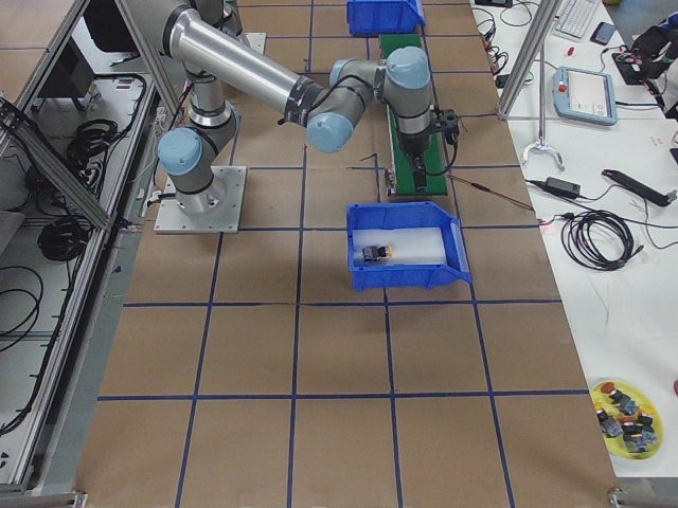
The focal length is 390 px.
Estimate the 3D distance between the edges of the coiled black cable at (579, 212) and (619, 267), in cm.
20.7
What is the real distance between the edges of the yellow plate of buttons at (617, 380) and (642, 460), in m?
0.180
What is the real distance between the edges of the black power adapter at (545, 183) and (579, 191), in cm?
11.1
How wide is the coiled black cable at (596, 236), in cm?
21.7
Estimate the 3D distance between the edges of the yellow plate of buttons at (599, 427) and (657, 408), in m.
0.168
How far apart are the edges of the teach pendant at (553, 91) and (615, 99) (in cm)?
23.1
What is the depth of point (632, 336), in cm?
108.1
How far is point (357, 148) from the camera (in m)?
1.341
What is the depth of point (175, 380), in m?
0.964
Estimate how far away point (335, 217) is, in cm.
119.8
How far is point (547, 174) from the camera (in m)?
1.373
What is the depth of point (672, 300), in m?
1.134
